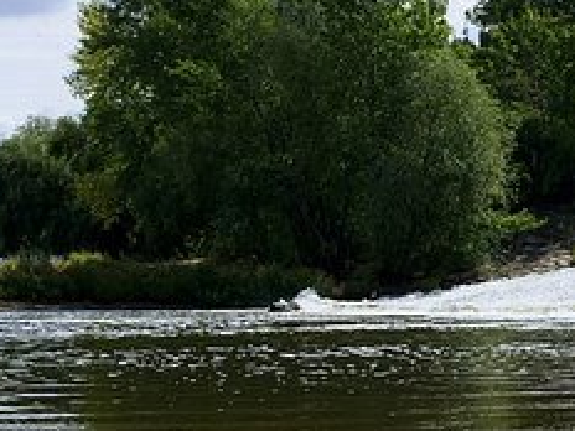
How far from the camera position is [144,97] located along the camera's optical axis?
2755 inches

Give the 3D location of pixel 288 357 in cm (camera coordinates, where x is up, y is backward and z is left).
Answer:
(-218, -3285, -2)

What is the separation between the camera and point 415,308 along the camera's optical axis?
55.9 metres

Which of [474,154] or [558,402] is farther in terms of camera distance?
[474,154]

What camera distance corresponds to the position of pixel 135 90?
7008cm

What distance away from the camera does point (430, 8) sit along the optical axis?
6628cm

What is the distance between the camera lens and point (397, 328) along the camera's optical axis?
144 feet

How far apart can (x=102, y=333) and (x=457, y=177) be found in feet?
69.4

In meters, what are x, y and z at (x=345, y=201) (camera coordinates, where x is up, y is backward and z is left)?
(0.41, -64.07, -1.73)

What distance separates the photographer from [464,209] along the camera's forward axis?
62.2m

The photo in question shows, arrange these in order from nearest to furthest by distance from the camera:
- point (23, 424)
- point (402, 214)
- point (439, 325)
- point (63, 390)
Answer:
point (23, 424) < point (63, 390) < point (439, 325) < point (402, 214)

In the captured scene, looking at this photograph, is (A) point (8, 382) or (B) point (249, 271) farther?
(B) point (249, 271)

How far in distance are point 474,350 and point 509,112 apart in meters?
36.0

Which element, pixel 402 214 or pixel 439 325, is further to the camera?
pixel 402 214

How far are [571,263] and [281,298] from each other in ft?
29.8

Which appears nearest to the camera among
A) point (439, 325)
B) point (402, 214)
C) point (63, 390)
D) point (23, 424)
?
point (23, 424)

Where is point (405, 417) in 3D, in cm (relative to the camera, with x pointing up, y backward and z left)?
(-198, -2112, -115)

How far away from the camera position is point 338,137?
2483 inches

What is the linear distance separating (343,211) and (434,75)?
5.15 metres

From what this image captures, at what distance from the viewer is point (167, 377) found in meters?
28.3

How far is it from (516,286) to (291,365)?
2848 centimetres

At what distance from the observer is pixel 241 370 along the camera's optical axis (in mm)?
29655

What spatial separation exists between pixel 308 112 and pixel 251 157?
7.09 ft
